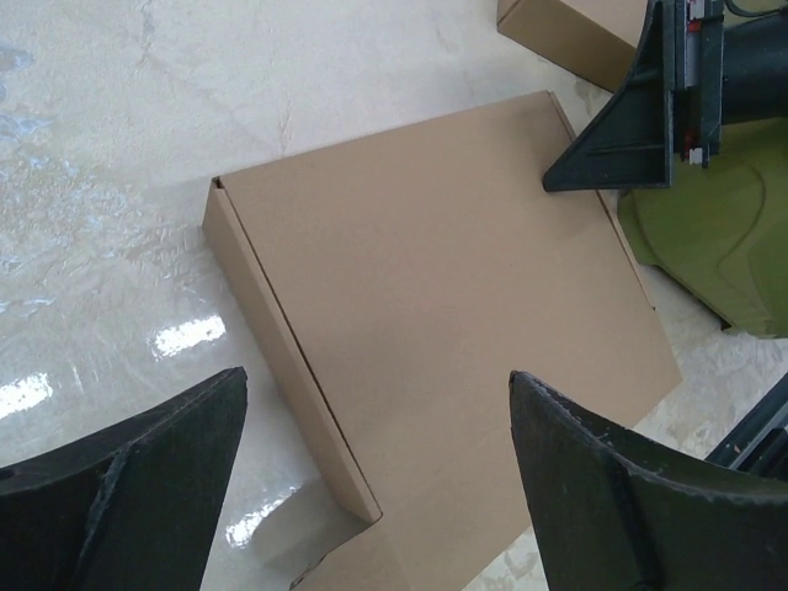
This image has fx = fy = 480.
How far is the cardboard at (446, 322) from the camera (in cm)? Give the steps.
Actual span ≈ 24.3 cm
Endpoints: (397, 129), (504, 546)
Span in the image = √((504 - 397)² + (546 - 129)²) = 431 px
Distance from the camera = focal length × actual span / span in the image = 480 × 24.3 / 431 = 27.1 cm
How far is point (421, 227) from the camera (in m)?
0.277
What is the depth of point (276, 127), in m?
0.313
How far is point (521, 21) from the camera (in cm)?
41.7
